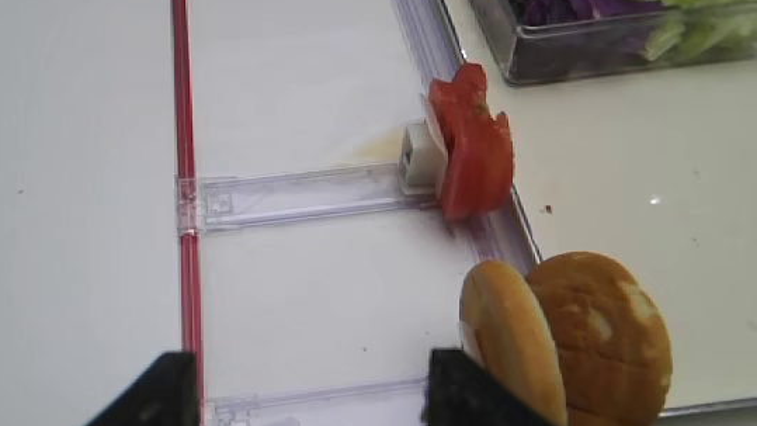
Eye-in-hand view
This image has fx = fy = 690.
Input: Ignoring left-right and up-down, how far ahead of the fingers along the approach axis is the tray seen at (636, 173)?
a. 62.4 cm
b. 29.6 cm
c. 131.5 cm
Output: b
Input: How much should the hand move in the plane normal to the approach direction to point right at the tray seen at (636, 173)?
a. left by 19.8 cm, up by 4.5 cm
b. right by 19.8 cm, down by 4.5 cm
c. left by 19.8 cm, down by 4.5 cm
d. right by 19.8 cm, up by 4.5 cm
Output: b
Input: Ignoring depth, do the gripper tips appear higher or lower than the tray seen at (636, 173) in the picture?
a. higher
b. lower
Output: b
